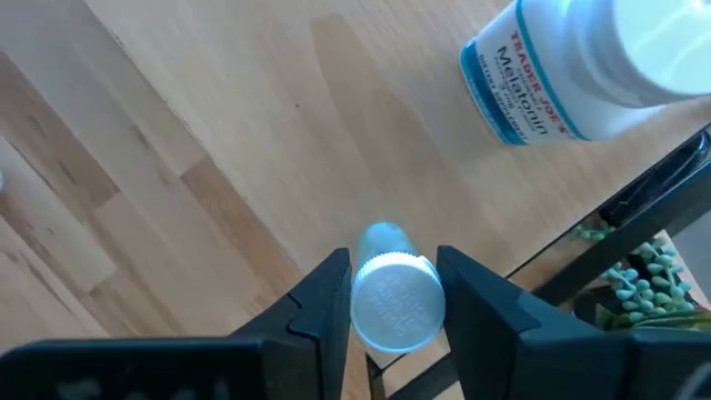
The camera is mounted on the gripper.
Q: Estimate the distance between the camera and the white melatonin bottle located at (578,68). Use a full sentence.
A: The white melatonin bottle located at (578,68) is at a depth of 8.9 centimeters.
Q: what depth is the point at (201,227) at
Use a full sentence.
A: The distance between the lens and the point at (201,227) is 30.1 centimeters.
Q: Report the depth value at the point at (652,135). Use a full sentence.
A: Measured from the camera, the point at (652,135) is 16.4 centimeters away.
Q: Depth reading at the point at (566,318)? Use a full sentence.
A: The picture puts the point at (566,318) at a depth of 6.4 centimeters.
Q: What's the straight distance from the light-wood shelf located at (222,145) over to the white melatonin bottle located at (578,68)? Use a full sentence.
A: A string stretched from the light-wood shelf located at (222,145) to the white melatonin bottle located at (578,68) would measure 13.0 centimeters.
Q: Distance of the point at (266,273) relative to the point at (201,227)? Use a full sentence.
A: The straight-line distance between the point at (201,227) and the point at (266,273) is 6.7 centimeters.
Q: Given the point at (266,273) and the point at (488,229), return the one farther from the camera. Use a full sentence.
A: Seen from the camera, of the point at (266,273) and the point at (488,229) the further one is the point at (266,273).
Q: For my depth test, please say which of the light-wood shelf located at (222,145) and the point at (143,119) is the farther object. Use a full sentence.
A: Ranking the light-wood shelf located at (222,145) and the point at (143,119) by depth, the farther comes out as the point at (143,119).
